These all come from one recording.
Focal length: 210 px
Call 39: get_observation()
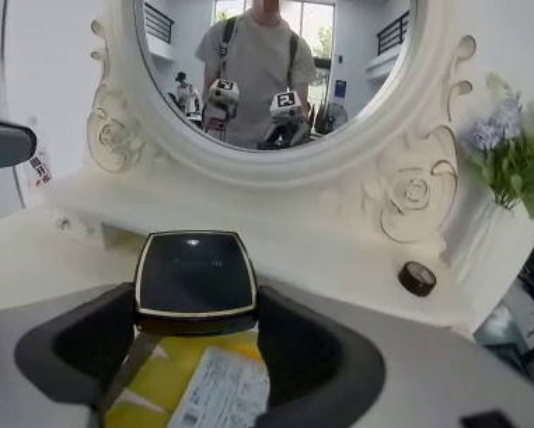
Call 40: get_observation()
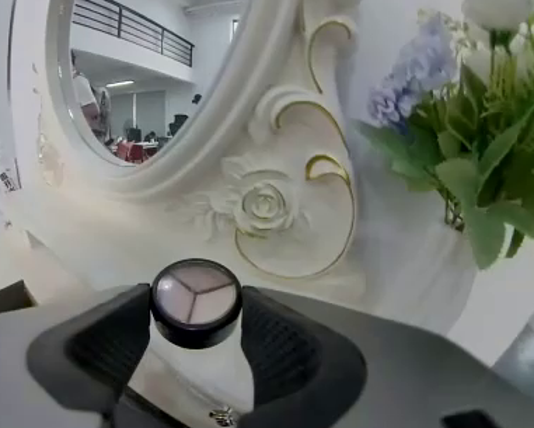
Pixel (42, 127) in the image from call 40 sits 27.2 cm from the camera.
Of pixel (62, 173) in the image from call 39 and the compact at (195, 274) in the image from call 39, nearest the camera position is the compact at (195, 274) in the image from call 39.
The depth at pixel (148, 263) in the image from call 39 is 9.9 cm.
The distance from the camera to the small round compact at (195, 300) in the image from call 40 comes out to 9.7 cm.
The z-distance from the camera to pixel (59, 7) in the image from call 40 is 16.9 cm.
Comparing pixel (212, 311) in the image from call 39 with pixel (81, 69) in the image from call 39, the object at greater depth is pixel (81, 69) in the image from call 39.
